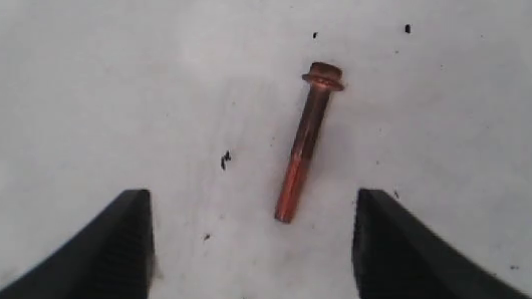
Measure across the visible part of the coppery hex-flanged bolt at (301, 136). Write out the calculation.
True span ≈ 6.3 cm
Edges: (281, 189), (329, 65)
Apparent span = √((329 − 281)² + (189 − 65)²) = 133 px
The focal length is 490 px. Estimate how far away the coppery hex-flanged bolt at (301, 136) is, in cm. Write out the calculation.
Distance from the camera = focal length × true span ÷ apparent span = 490 × 6.3 ÷ 133 = 23.2 cm
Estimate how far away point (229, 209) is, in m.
0.24
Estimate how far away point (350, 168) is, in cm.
23.2
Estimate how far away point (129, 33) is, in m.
0.26
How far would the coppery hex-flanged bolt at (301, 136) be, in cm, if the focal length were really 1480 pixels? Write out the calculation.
Distance from the camera = focal length × true span ÷ apparent span = 1480 × 6.3 ÷ 133 = 70.1 cm
